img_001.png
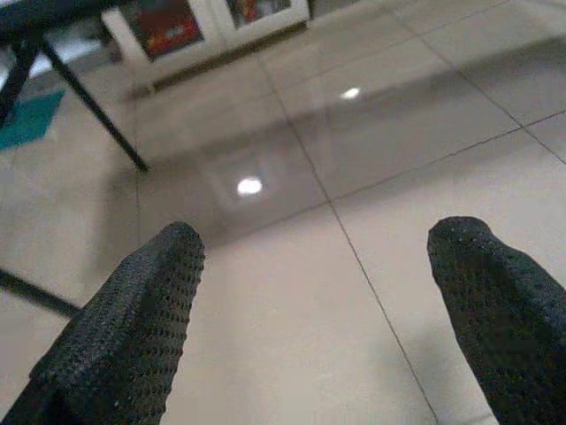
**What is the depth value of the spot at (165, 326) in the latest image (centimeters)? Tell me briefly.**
7.3 centimeters from the camera.

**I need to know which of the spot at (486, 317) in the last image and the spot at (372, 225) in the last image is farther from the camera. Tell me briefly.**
I'd go with the spot at (372, 225) in the last image.

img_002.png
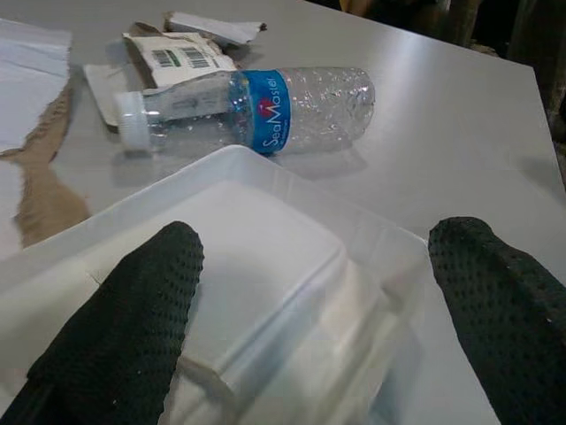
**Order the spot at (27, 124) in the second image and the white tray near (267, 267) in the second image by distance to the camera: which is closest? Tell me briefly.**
The white tray near (267, 267) in the second image is closest.

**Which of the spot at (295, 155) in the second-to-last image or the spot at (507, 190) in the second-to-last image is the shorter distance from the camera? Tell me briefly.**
Looks like the spot at (507, 190) in the second-to-last image.

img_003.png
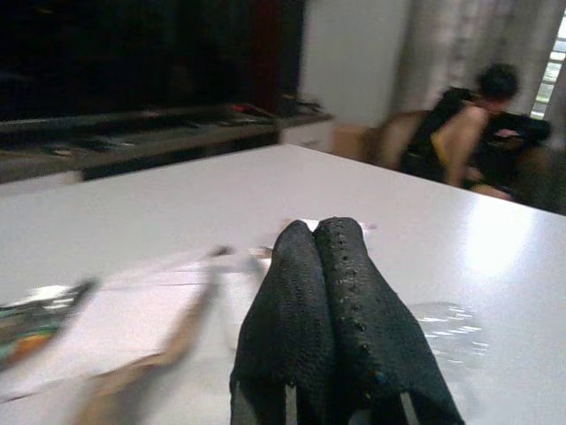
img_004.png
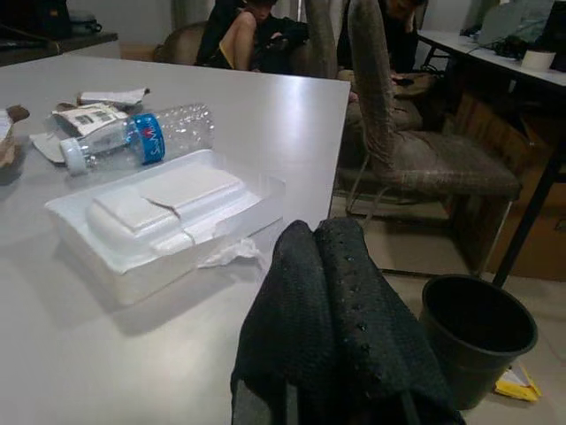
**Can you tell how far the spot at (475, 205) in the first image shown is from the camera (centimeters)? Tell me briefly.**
I'd estimate 82.5 centimeters.

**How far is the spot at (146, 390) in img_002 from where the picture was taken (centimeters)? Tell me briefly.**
Roughly 6.4 centimeters.

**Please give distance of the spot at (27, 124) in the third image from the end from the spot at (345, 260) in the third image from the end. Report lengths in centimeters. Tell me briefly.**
About 18.2 centimeters.

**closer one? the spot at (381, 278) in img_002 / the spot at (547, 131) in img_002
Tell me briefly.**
Going with the spot at (381, 278) in img_002.

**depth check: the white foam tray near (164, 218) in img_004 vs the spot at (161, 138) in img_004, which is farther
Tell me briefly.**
I'd go with the spot at (161, 138) in img_004.

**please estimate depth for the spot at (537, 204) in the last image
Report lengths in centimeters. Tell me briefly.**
It's roughly 93.4 centimeters from the lens.

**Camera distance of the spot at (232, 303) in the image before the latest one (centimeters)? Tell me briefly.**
It's roughly 30.5 centimeters from the lens.

